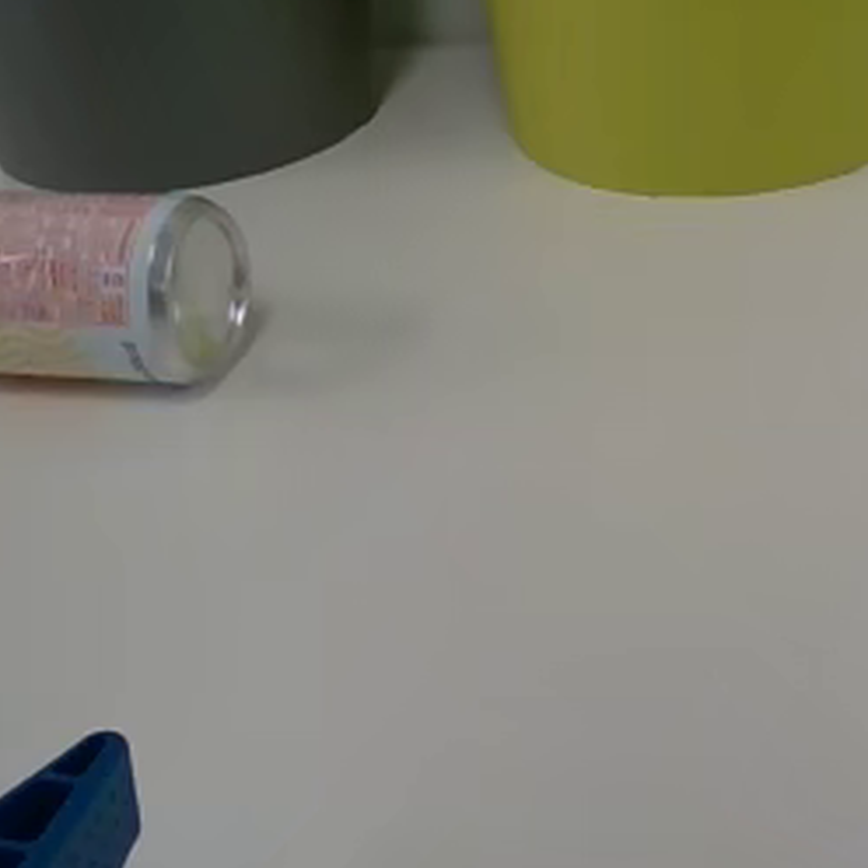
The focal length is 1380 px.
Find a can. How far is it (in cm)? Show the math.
Pixel: (159, 292)
Opposite edges: (25, 372), (29, 197)
Apparent size = √((29 − 25)² + (372 − 197)²) = 175 px
Physical size ≈ 4.8 cm
Distance from the camera = focal length × physical size / apparent size = 1380 × 4.8 / 175 = 37.9 cm
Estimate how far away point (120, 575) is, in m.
0.32
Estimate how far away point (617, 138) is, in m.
0.48
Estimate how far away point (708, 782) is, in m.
0.26
